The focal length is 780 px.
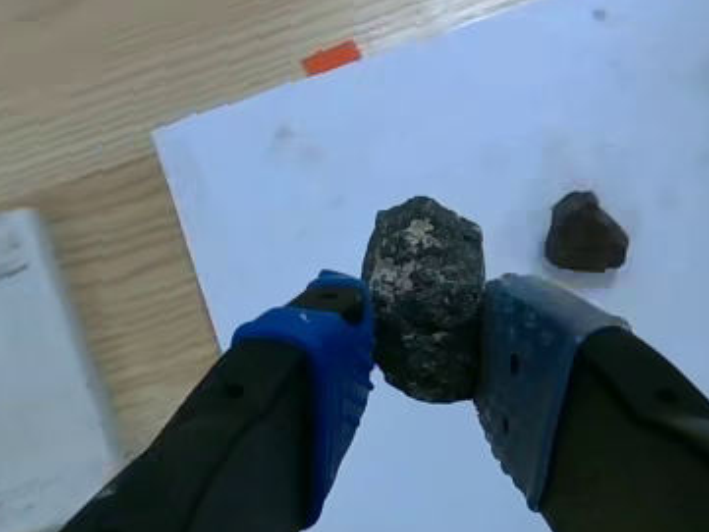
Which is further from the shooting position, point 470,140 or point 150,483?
point 470,140

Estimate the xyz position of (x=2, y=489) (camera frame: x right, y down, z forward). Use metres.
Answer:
(-0.108, 0.069, 0.233)

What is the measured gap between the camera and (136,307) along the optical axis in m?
0.257

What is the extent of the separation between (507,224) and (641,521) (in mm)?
173

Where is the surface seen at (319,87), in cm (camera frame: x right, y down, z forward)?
(-1.2, -6.2, 27.3)

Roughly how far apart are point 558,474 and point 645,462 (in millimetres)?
26

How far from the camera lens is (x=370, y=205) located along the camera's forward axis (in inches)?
10.39

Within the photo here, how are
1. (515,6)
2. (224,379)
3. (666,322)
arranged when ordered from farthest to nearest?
(515,6)
(666,322)
(224,379)

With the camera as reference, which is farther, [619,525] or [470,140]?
[470,140]

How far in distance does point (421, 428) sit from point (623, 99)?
0.439 ft

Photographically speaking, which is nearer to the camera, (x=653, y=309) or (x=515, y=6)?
(x=653, y=309)

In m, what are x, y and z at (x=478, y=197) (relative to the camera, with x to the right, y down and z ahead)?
(0.042, -0.023, 0.264)

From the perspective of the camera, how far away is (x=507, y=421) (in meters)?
0.132

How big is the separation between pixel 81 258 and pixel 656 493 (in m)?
0.215

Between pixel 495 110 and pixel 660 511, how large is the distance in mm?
198

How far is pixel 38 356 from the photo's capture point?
0.792ft

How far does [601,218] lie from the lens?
0.242 metres

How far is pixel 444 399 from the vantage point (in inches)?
5.72

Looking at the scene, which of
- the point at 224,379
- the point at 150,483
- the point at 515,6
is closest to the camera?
the point at 150,483

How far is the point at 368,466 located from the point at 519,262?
0.084 m

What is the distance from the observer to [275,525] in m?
0.109

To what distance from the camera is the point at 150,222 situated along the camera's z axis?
263 millimetres

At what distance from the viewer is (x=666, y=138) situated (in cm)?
26.7
